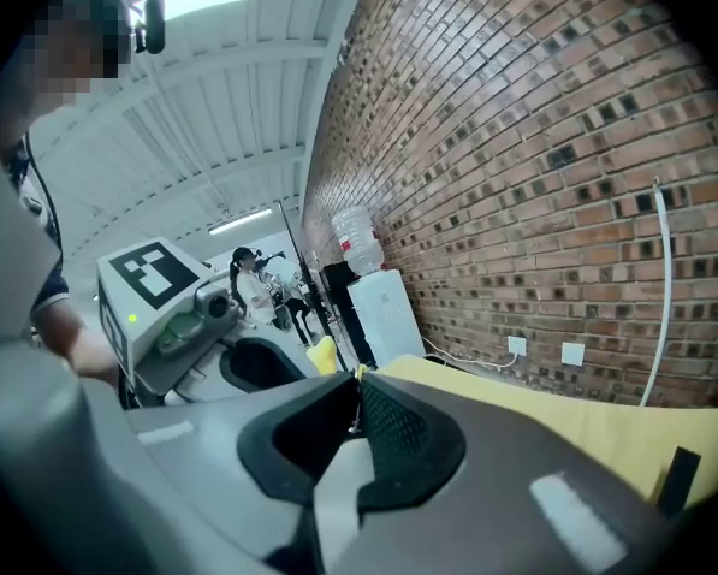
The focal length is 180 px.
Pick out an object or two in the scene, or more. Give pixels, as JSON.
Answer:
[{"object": "distant person", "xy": [255, 289]}]

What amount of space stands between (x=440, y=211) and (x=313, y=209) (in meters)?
2.452

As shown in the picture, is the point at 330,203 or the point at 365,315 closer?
the point at 365,315

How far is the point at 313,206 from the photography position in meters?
2.660

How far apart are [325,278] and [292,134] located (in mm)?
2018

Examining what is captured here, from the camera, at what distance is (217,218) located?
2.950 meters

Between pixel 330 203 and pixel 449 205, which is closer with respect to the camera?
pixel 449 205

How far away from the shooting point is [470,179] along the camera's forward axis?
0.574 m

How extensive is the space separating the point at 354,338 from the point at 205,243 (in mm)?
3984

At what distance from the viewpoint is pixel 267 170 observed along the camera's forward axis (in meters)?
2.372

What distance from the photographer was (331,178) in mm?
1692

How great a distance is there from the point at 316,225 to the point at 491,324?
2.819 m

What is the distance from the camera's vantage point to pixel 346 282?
1641 mm

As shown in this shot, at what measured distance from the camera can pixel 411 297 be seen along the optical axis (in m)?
1.274

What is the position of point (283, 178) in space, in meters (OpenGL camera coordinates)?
(-1.351, 1.936, -2.799)

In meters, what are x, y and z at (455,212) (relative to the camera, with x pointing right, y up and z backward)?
(0.422, 0.329, -0.706)

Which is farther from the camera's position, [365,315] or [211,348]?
[365,315]

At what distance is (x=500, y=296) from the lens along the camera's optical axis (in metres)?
0.654
